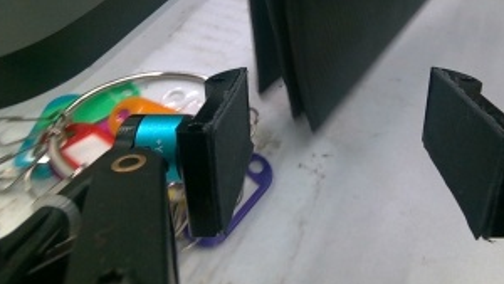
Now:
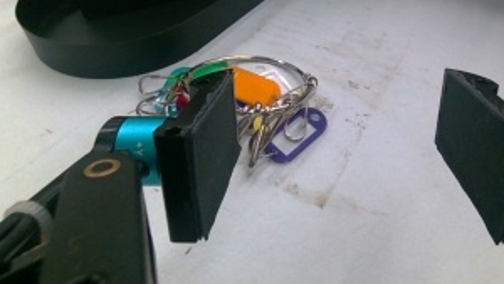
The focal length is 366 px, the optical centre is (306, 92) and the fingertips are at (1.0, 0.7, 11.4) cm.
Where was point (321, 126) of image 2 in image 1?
[265, 180]
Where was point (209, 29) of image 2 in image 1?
[114, 27]
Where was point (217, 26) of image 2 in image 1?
[126, 21]
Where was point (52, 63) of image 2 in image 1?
out of view
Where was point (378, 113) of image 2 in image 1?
[341, 150]
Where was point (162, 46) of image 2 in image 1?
[40, 57]
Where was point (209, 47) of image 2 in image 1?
[108, 59]
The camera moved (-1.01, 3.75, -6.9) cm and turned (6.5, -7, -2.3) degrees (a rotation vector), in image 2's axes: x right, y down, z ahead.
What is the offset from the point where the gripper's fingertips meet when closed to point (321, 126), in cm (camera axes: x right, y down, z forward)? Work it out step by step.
Match in image 1: (265, 180)
Lens distortion: small
With the camera's turn undone = (265, 180) rotated by (-6.5, 7, 2.3) degrees = (305, 224)
Disparity in y = 224 − 126 = 98 px
Pixels from centre = 224 − 92 = 132 px
Depth = (focal length × move down − pixels from centre × move ahead) ÷ disparity = (366 × 3.75 − 132 × (-6.9)) ÷ 98 = (1372.5 − (-910.8)) ÷ 98 = 2283.3 ÷ 98 = 23.3 cm
Right of the camera = (x − centre x) × depth ÷ focal length = (321 − 306) × 23.3 ÷ 366 = 1.0 cm
Down from the camera = (y − centre y) × depth ÷ focal length = (126 − 92) × 23.3 ÷ 366 = 2.2 cm
Offset = (right, down, depth) − fingertips = (1.0, 2.2, 23.3) − (1.0, 0.7, 11.4) = (0.0, 1.5, 11.9) cm
Between the fingers? no
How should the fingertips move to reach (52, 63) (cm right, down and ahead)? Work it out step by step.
Match in image 1: out of view, so can't triangulate
Estimated depth ≈ 26.0 cm
Right of the camera ≈ -18.2 cm
Down from the camera ≈ -2.1 cm
Offset = (right, down, depth) − fingertips = (-18.2, -2.1, 26.0) − (1.0, 0.7, 11.4) = (-19.2, -2.8, 14.6) cm
Between the fingers? no
